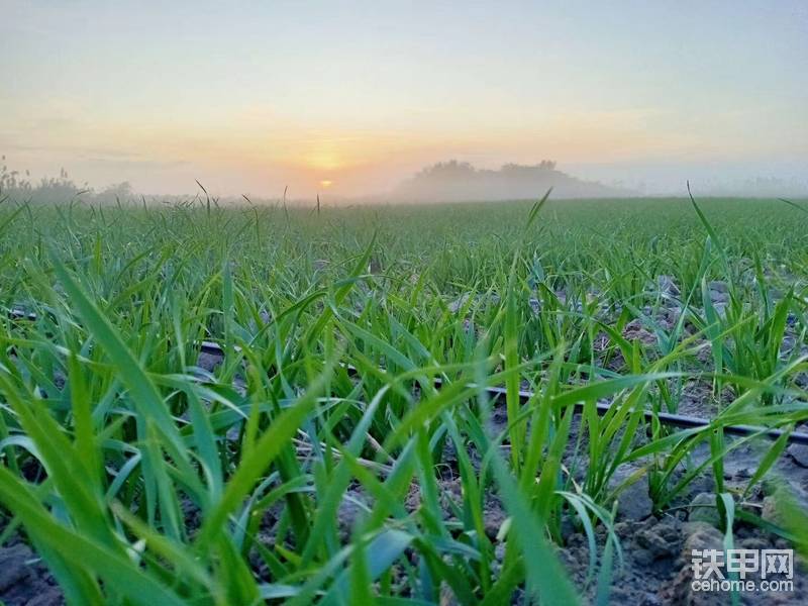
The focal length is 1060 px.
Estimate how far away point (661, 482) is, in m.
1.344
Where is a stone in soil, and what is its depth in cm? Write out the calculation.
Location: (634, 500)
Edges: (633, 483), (636, 519)
Apparent size = √((636 − 633)² + (519 − 483)²) = 36 px
Actual size ≈ 4.6 cm
Distance = focal length × actual size ÷ apparent size = 1060 × 4.6 ÷ 36 = 135.4 cm
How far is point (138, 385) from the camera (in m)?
0.934
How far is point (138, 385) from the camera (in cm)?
93.4
